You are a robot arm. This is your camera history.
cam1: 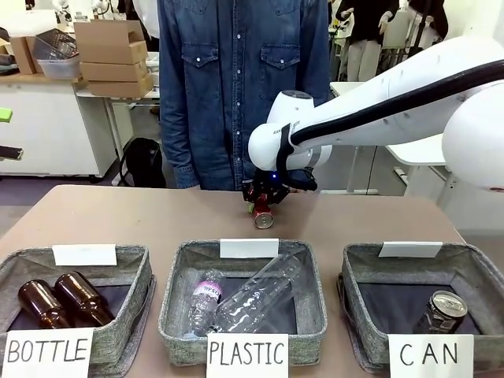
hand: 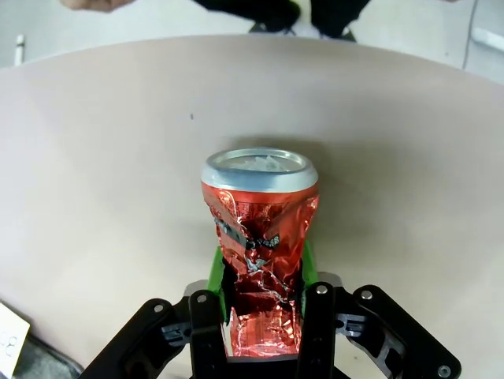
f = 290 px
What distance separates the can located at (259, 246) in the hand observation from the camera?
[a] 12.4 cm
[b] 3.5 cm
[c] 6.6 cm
a

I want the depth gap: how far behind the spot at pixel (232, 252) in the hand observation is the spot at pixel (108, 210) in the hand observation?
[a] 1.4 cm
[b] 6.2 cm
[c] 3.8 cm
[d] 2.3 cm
b

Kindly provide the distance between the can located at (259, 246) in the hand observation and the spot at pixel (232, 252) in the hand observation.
1.5 cm.

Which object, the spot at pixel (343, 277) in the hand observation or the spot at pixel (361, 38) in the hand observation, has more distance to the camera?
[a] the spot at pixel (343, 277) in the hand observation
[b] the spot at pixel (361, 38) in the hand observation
a

